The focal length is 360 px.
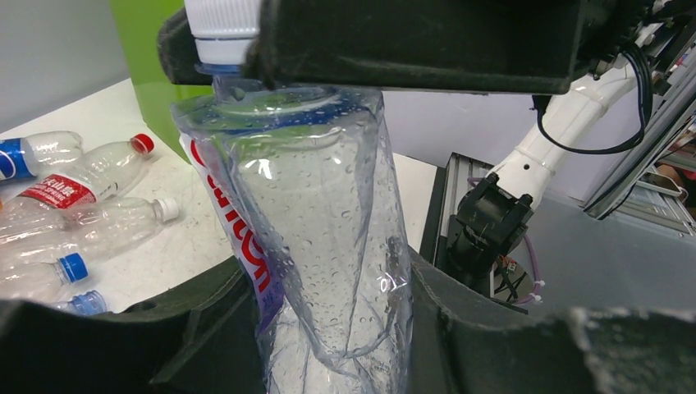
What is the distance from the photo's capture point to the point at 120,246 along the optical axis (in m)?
0.448

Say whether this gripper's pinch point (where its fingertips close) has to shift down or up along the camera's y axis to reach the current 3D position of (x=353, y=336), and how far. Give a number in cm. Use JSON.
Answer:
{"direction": "down", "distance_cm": 1.8}

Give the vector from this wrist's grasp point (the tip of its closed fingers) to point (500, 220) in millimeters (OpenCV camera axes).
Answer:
(190, 6, 275)

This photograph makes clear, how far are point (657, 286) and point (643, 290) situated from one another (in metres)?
0.040

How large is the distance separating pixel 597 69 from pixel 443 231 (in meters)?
0.390

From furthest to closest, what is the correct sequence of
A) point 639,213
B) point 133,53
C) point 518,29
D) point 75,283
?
point 639,213 → point 133,53 → point 75,283 → point 518,29

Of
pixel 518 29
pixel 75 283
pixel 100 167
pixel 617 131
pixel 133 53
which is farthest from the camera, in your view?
pixel 617 131

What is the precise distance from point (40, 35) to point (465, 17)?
787 millimetres

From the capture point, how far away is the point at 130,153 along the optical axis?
54.0cm

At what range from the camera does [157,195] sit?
0.533 meters

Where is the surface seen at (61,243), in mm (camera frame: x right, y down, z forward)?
(-328, 48, 405)

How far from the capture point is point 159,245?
0.466 m

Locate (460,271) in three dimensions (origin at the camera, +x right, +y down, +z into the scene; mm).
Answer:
(164, 101, 511)

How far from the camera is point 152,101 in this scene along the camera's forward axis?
58.6 centimetres

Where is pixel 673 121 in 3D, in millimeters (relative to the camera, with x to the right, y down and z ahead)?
(527, -129, 565)

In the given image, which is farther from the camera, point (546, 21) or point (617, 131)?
point (617, 131)

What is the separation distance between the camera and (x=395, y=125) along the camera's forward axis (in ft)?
2.547

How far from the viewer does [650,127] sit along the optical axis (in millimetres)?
586

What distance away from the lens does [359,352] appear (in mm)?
94

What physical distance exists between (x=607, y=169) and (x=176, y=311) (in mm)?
811

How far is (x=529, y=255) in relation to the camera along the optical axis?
584 millimetres

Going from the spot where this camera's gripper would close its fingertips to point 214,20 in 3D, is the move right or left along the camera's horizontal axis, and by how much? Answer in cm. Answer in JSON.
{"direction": "left", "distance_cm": 2.0}

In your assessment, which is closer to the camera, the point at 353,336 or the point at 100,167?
the point at 353,336

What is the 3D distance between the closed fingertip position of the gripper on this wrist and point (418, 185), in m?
0.542

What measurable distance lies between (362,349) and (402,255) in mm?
27

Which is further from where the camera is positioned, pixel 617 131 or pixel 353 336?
pixel 617 131
